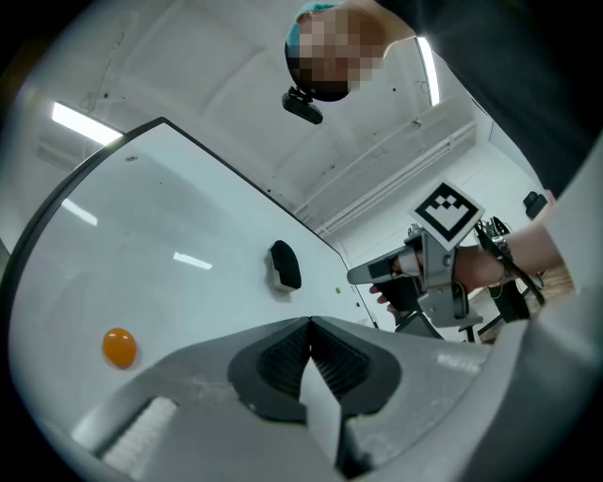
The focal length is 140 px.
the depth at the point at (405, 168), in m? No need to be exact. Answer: 1.9
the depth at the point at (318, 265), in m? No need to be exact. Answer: 0.6
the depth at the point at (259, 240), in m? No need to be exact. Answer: 0.3
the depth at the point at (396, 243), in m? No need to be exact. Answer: 2.3
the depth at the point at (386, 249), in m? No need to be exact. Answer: 2.4
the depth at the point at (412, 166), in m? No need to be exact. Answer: 1.9
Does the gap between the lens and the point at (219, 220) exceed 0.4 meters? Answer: no
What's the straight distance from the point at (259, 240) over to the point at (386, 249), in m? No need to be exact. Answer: 2.6
